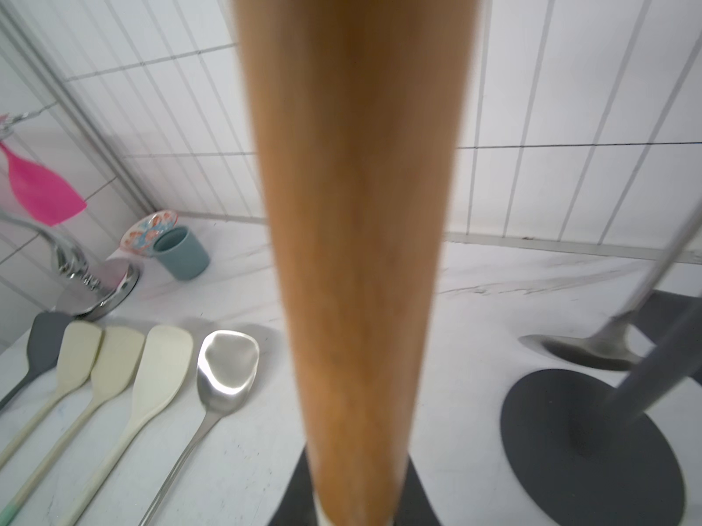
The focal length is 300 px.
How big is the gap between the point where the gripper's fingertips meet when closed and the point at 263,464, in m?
0.30

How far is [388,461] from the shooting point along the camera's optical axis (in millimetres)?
53

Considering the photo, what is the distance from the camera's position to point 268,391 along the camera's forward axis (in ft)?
1.26

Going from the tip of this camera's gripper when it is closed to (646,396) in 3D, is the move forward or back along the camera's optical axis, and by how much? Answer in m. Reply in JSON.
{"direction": "forward", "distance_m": 0.095}

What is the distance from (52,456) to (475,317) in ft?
1.89

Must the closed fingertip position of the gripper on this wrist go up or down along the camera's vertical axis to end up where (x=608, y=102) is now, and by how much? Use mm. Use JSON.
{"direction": "up", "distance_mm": 218}

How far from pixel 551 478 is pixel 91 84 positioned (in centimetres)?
93.4

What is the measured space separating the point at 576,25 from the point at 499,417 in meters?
0.38

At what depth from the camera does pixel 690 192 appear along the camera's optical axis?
35.5 centimetres

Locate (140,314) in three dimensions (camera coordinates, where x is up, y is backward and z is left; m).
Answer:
(-0.085, -0.529, 0.376)

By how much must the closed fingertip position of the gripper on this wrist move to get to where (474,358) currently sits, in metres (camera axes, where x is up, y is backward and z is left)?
(-0.058, -0.261, -0.149)

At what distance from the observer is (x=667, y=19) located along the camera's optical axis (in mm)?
272

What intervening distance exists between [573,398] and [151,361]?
524mm

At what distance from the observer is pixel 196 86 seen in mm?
511

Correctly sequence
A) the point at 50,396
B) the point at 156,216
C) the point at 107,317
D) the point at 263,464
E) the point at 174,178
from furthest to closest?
the point at 174,178, the point at 156,216, the point at 107,317, the point at 50,396, the point at 263,464

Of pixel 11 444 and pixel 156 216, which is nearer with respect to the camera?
pixel 11 444

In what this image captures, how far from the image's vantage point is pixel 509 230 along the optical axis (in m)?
0.48

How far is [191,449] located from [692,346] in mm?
455

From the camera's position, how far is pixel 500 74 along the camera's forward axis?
0.34 m

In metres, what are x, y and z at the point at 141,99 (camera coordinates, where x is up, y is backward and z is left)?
(0.296, -0.573, 0.406)

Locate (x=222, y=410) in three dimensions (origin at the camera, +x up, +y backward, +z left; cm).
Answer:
(-17.5, -37.8, 16.4)

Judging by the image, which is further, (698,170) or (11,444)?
(11,444)

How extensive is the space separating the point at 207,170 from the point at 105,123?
0.26 m

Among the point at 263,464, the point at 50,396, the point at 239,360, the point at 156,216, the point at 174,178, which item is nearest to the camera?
the point at 263,464

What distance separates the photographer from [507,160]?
40.6cm

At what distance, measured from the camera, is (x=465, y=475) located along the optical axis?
28.5 centimetres
